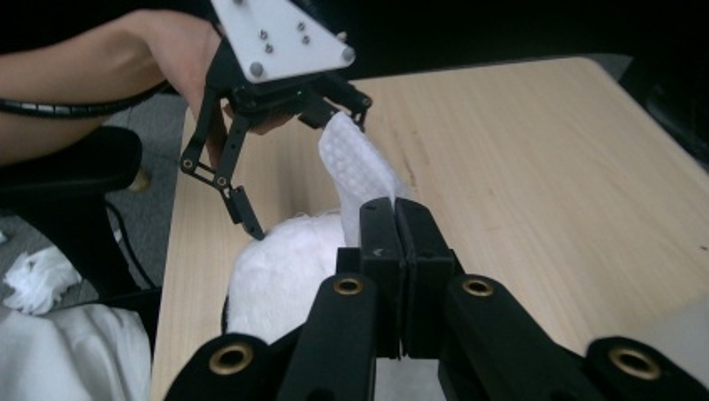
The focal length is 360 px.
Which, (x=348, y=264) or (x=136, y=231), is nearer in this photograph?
(x=348, y=264)

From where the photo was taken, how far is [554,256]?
35.4cm

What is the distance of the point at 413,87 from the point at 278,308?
390 millimetres

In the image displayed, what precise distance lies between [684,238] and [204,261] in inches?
18.93

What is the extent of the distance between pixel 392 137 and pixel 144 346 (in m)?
0.37

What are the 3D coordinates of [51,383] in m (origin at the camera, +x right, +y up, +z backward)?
(-0.274, -0.166, -0.327)

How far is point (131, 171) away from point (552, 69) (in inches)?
22.56

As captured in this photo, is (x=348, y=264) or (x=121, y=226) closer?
(x=348, y=264)

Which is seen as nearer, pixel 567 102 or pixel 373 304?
pixel 373 304

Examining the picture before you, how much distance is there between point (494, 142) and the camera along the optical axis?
17.57 inches

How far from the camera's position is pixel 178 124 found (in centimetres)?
142.7

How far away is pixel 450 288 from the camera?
7.0 cm

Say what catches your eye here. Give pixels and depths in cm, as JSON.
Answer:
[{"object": "white textured cloth", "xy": [360, 162], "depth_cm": 11.2}]

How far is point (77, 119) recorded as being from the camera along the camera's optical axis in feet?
1.00

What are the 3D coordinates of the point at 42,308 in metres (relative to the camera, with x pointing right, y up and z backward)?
(-0.840, -0.291, -0.973)

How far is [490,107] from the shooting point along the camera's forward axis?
0.48 meters

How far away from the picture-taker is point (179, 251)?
356mm

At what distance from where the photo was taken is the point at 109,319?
0.41 meters
